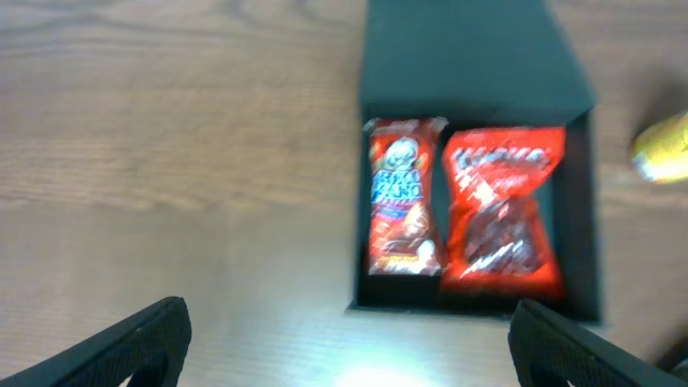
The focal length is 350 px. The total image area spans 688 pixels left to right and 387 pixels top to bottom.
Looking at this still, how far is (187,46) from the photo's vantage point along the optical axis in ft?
1.388

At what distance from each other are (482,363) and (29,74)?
2.054 feet

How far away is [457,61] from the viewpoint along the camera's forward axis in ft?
1.090

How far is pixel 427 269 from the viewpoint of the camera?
11.93 inches

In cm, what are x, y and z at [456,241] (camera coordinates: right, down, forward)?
(10.2, 4.4, 32.6)

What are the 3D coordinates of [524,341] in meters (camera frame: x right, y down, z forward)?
(0.045, 0.037, 0.087)

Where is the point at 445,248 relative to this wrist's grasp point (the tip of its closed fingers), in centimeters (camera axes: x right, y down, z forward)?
(9.4, 1.8, 23.4)

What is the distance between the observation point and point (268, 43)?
1.357 feet

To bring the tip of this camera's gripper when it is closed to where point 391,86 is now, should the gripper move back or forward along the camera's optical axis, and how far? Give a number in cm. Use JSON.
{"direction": "forward", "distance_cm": 21.8}

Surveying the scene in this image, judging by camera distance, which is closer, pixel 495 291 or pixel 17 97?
pixel 495 291

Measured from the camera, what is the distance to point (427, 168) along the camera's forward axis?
31.4 centimetres

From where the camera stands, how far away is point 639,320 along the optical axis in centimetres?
32.9

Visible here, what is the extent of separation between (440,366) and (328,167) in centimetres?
23.0

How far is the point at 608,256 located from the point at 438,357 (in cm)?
19.6

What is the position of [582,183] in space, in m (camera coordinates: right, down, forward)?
(0.211, -0.010, 0.310)

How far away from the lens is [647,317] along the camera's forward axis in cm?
32.9

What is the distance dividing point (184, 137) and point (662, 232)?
514 mm

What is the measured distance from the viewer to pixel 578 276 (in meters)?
0.303

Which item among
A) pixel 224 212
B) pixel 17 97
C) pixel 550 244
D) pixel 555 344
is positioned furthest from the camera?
pixel 17 97

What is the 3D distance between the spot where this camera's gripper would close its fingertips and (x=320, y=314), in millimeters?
277

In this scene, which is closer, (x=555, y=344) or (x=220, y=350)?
(x=555, y=344)

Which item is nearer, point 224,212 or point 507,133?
point 507,133

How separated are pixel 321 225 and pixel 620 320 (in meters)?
0.305

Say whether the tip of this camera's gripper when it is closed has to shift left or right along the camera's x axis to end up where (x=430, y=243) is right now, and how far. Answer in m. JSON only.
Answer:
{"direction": "right", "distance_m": 0.073}

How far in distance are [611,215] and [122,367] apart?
0.417 metres

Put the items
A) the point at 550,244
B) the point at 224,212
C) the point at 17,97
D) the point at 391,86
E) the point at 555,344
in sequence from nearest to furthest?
1. the point at 555,344
2. the point at 391,86
3. the point at 550,244
4. the point at 224,212
5. the point at 17,97

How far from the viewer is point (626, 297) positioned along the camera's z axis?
1.094 feet
